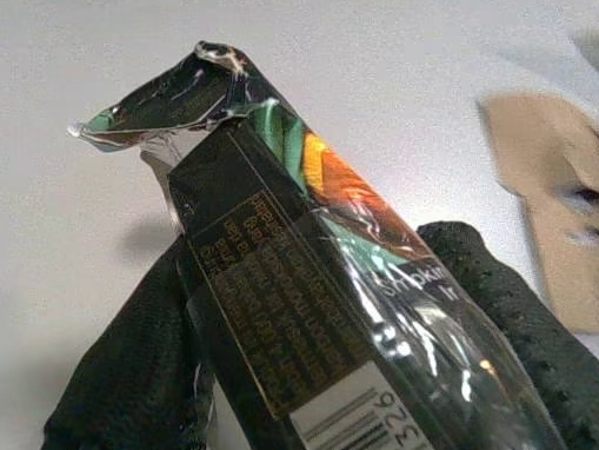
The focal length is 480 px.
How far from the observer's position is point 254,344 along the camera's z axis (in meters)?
0.06

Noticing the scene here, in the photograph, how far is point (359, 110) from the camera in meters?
0.27

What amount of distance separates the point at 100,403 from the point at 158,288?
0.02m

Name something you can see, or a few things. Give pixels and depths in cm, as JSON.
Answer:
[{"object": "dark foil snack wrapper", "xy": [285, 250], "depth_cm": 6.4}]

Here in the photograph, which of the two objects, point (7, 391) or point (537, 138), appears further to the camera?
point (537, 138)

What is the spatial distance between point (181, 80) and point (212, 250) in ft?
0.11

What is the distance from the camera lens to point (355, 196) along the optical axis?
67 millimetres

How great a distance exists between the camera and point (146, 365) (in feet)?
0.21

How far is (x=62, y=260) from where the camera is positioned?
0.601 feet

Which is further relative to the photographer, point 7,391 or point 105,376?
point 7,391

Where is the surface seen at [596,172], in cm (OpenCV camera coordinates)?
(13.8, -2.5, 22.9)

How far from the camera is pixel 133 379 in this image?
0.06 metres

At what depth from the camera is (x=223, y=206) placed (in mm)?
71

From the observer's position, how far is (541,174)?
0.768 feet

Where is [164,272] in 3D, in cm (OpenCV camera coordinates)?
(-2.2, 0.8, 7.8)

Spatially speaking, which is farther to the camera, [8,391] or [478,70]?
[478,70]

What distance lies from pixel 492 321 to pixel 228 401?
0.121 ft

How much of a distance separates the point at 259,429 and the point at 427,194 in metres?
0.18
